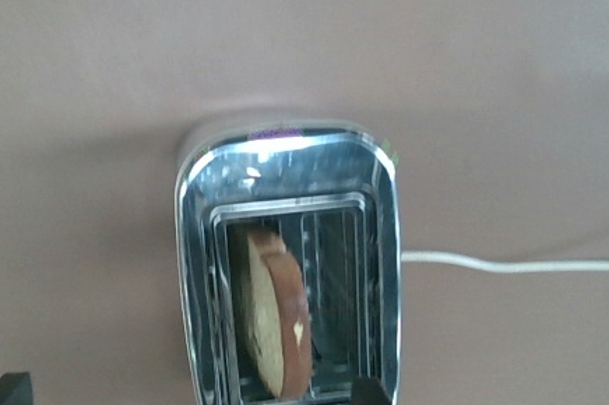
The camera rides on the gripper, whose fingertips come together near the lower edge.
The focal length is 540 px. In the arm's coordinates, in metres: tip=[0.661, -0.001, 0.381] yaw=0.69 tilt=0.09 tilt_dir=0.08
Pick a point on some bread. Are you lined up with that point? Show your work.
Bread: at (275, 313)
Spot straight below the gripper: (193, 230)
Error right in the picture ≈ 0.049 m
Error up in the picture ≈ -0.044 m
Picture right, in the arm's axes = (cos(yaw), sin(yaw)) = (cos(0.69), sin(0.69)) = (0.771, 0.637)
Picture up, in the arm's axes = (-sin(yaw), cos(yaw)) = (-0.637, 0.771)
Move = error right × picture right + error up × picture up = 0.049 × (0.771, 0.637) + (-0.044) × (-0.637, 0.771) = (0.066, -0.003) m
New position = tip + move = (0.661, -0.001) + (0.066, -0.003) = (0.727, -0.004) m
Length of the move = √(0.066² + (-0.003)²) = 0.066 m
Lined up (within 0.02 m)? 0.066 ≥ 0.02, so no
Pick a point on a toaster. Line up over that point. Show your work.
Toaster: at (288, 169)
Spot straight below the gripper: (193, 230)
Error right in the picture ≈ 0.064 m
Error up in the picture ≈ 0.041 m
Picture right, in the arm's axes = (cos(yaw), sin(yaw)) = (cos(0.69), sin(0.69)) = (0.771, 0.637)
Picture up, in the arm's axes = (-sin(yaw), cos(yaw)) = (-0.637, 0.771)
Move = error right × picture right + error up × picture up = 0.064 × (0.771, 0.637) + 0.041 × (-0.637, 0.771) = (0.023, 0.072) m
New position = tip + move = (0.661, -0.001) + (0.023, 0.072) = (0.684, 0.071) m
Length of the move = √(0.023² + 0.072²) = 0.076 m
Already lined up (within 0.02 m)? 0.076 ≥ 0.02, so no
